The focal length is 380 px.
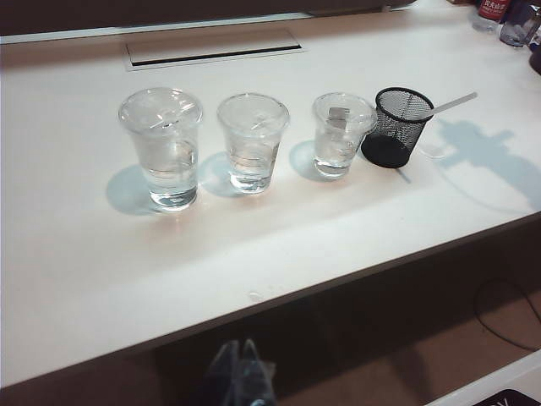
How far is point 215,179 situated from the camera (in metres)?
0.59

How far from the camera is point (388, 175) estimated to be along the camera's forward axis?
634 millimetres

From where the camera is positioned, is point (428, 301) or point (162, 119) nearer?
point (162, 119)

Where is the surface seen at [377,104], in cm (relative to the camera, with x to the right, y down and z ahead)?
(15.5, -15.5, 59.8)

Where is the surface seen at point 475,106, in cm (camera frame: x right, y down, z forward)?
(41.0, -20.3, 80.0)

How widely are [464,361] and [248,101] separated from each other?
1126mm

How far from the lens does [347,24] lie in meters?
1.00

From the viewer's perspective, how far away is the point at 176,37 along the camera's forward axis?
864 mm

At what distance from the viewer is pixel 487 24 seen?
104.2 centimetres

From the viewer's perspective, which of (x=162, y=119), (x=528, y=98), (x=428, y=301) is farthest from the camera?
(x=428, y=301)

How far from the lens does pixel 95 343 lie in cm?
41.4

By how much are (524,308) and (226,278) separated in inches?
51.53

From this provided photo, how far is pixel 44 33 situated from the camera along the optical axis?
2.620ft

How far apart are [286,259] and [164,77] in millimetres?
470

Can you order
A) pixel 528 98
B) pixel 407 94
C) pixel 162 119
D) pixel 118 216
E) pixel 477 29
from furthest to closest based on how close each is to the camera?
pixel 477 29 > pixel 528 98 > pixel 407 94 > pixel 118 216 > pixel 162 119

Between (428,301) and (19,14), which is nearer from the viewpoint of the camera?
(19,14)

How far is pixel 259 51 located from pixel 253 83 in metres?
0.13

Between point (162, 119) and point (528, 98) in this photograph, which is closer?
point (162, 119)

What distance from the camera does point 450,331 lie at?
1.27 metres

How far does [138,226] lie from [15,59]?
19.93 inches

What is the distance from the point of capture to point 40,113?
0.65m

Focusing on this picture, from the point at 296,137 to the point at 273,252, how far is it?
0.815 ft

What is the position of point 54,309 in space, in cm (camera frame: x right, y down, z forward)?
(-25.1, 11.8, 43.4)
